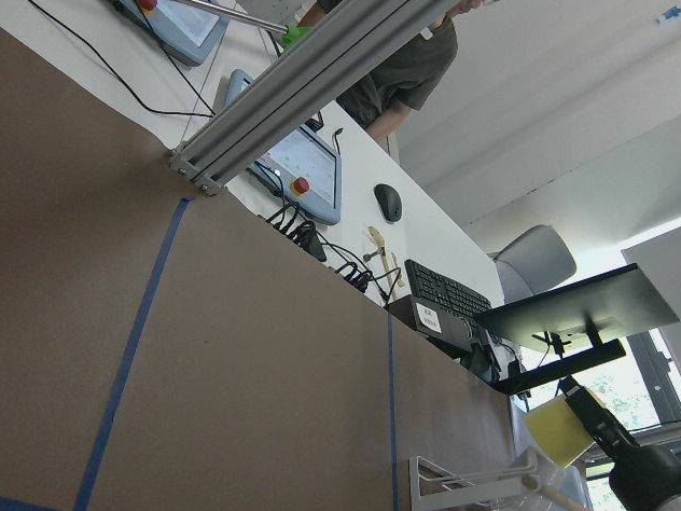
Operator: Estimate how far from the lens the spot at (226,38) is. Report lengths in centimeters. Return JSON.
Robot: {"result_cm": 103.5}
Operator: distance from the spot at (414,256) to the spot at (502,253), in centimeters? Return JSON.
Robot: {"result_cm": 113.7}
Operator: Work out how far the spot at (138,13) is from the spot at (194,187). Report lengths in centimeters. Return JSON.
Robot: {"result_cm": 38.9}
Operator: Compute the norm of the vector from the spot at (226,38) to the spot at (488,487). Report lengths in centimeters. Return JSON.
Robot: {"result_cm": 94.3}
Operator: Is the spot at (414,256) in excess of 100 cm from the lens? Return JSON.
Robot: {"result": true}
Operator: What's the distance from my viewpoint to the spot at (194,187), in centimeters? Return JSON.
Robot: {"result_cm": 60.4}
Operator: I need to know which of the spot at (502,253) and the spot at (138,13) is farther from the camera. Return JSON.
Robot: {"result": "spot at (502,253)"}
